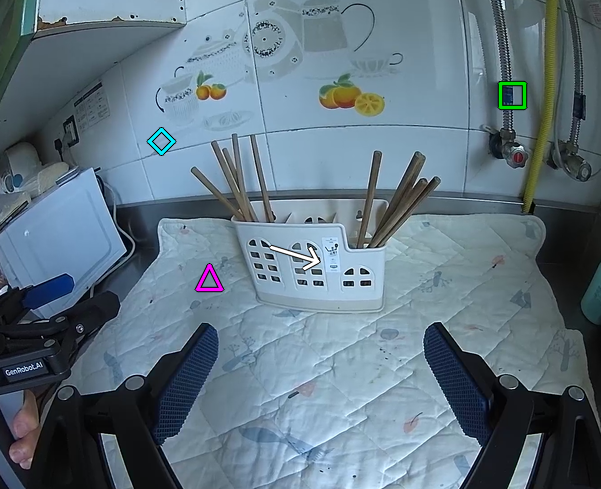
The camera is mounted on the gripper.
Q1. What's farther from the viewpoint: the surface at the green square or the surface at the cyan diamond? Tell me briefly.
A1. The surface at the cyan diamond, it's more distant.

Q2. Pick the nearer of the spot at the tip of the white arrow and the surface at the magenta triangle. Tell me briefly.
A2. The spot at the tip of the white arrow is in front.

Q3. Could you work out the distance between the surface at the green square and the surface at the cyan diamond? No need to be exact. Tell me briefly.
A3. roughly 64 cm

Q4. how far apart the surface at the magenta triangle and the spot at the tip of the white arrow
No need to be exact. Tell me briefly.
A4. Estimated: 25 cm.

